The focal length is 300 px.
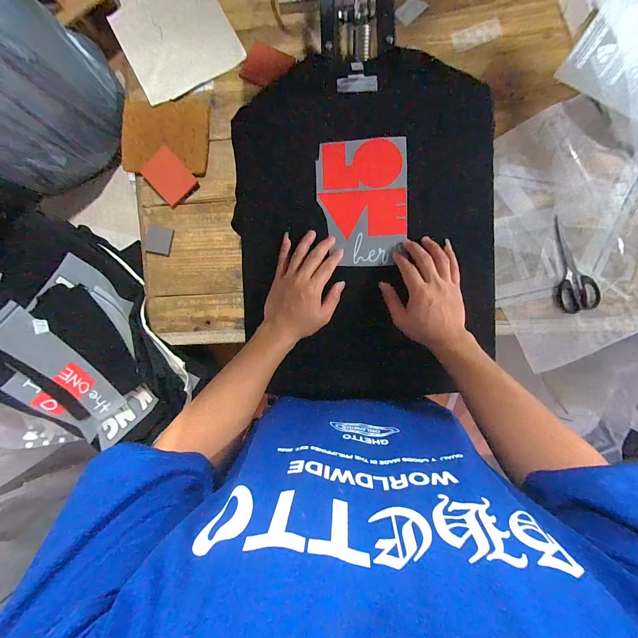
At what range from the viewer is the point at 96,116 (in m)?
0.61

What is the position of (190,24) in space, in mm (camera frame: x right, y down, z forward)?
(-272, -623, 625)

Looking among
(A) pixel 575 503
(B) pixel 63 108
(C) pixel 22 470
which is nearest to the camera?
(A) pixel 575 503

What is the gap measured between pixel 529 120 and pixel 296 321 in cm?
58.6

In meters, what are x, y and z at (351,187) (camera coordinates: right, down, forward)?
(0.051, -0.208, 0.467)

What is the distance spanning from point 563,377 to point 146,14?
1.43m

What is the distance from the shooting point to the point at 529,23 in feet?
1.90

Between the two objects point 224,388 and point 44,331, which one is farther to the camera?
point 44,331

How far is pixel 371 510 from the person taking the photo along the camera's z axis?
227 mm

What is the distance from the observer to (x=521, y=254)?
1.928 feet

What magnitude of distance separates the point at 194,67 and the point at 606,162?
33.37 inches

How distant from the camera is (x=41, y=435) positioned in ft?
2.61

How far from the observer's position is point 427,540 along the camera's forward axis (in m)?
0.20

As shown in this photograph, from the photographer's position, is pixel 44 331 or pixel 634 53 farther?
pixel 44 331

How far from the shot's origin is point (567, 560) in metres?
0.18

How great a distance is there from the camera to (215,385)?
0.39m

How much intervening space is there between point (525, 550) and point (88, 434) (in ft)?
2.90

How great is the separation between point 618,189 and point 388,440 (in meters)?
0.67

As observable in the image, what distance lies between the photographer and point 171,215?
62.7cm

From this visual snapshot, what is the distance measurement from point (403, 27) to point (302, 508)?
0.84 meters

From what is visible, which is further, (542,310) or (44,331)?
(44,331)

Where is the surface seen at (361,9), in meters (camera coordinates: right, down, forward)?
(0.077, -0.552, 0.527)

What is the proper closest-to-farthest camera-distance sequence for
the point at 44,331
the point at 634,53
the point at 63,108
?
the point at 634,53, the point at 63,108, the point at 44,331
